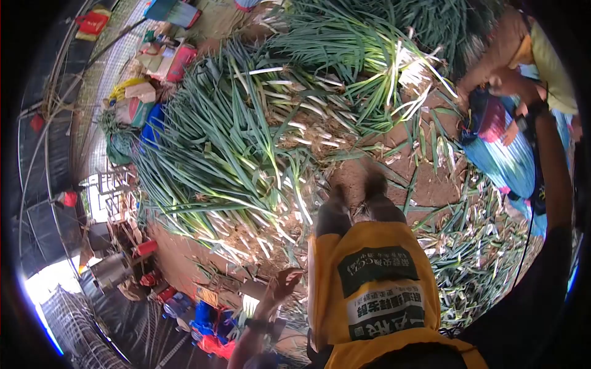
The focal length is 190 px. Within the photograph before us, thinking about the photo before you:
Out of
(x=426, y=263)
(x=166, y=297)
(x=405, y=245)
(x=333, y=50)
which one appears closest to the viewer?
(x=426, y=263)

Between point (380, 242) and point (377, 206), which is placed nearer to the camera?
point (380, 242)

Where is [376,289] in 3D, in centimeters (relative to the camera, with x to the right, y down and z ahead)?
(17.6, 23.4, 35.4)

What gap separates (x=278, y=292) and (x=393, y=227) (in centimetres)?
42.7

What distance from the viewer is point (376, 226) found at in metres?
0.598

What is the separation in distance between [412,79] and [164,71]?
1.870m

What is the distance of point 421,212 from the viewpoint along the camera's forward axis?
3.501 feet

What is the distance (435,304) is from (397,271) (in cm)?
15.0

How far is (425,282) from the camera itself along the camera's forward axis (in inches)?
13.87

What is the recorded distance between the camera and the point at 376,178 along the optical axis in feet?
3.729

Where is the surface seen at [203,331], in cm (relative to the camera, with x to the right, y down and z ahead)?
(-102.6, 156.6, 138.6)

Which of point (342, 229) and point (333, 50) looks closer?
point (342, 229)

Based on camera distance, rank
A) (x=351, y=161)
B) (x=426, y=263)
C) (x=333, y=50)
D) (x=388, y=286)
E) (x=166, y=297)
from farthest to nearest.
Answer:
(x=166, y=297) > (x=351, y=161) > (x=333, y=50) > (x=426, y=263) > (x=388, y=286)

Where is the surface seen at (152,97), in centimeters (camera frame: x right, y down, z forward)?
(-136.3, -82.0, 123.7)

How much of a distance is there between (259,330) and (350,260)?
1.041 ft

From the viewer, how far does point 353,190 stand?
1184 mm

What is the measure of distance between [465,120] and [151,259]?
362.2 cm

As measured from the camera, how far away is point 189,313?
1.739 meters

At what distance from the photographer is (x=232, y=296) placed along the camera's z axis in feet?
5.557

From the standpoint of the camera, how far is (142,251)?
1769 millimetres

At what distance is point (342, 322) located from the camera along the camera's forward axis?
0.329m

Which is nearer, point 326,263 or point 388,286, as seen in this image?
point 388,286

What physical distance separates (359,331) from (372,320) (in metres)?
0.037
